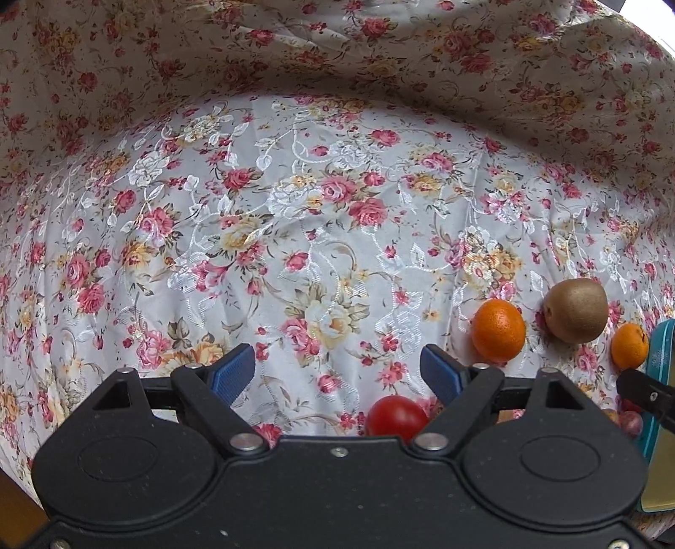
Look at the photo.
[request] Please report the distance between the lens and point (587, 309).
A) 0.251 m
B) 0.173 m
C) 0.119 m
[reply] B)
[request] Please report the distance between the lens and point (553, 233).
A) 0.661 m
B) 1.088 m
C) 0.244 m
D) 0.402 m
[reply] C)
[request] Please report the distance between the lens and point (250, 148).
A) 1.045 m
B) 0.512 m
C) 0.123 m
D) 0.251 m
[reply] D)
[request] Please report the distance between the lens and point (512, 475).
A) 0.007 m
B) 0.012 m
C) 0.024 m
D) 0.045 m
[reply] D)
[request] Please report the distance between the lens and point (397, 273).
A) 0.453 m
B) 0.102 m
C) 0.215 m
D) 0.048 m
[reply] C)
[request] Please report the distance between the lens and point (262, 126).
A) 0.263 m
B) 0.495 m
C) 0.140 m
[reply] A)
